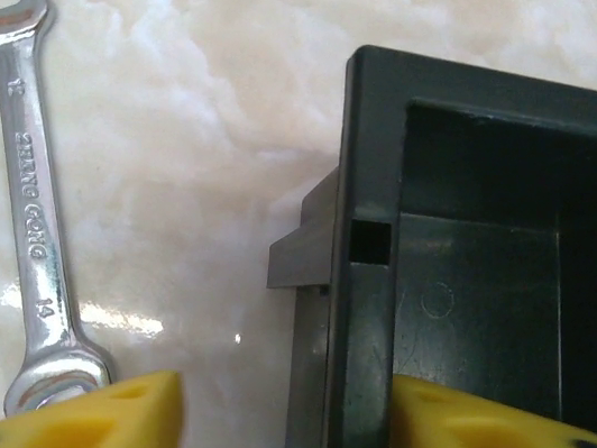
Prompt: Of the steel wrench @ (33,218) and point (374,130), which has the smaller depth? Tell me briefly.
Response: Point (374,130) sits closer.

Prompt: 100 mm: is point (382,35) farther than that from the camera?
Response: Yep

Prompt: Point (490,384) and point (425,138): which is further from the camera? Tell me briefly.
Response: Point (490,384) is the farther one.

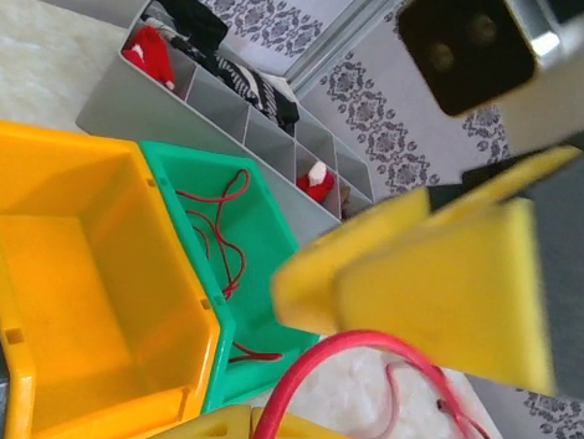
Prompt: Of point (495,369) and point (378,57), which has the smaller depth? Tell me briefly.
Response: Point (495,369) sits closer.

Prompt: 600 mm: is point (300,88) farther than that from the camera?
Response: Yep

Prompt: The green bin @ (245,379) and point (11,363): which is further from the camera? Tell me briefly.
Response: The green bin @ (245,379) is the farther one.

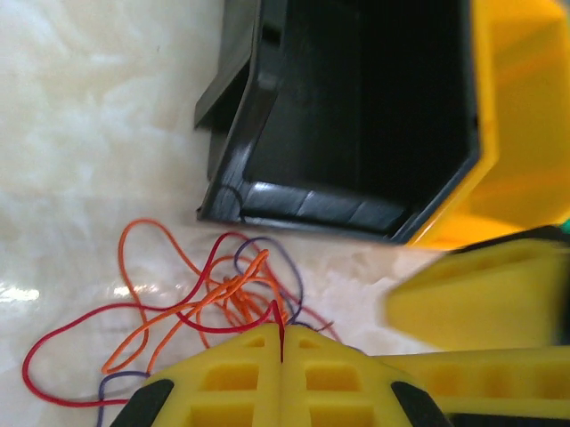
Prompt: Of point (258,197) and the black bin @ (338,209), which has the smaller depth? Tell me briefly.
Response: Point (258,197) sits closer.

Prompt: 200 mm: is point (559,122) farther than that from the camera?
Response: Yep

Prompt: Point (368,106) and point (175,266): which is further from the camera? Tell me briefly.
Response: Point (368,106) is the farther one.

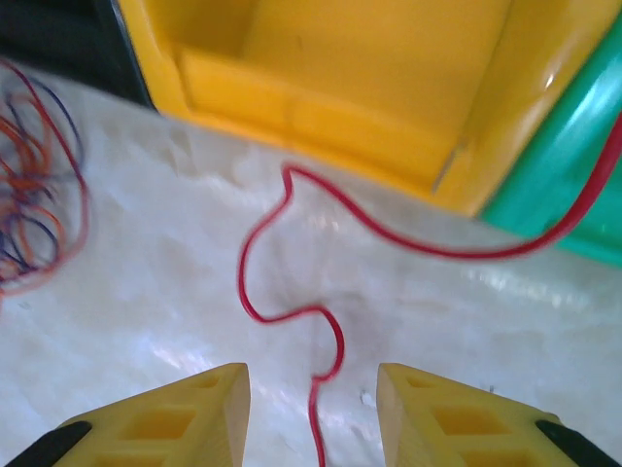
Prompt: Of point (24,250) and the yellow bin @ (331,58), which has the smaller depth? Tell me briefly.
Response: The yellow bin @ (331,58) sits closer.

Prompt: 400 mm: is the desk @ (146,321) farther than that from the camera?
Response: Nope

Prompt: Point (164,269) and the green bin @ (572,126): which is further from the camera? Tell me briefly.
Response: Point (164,269) is the farther one.

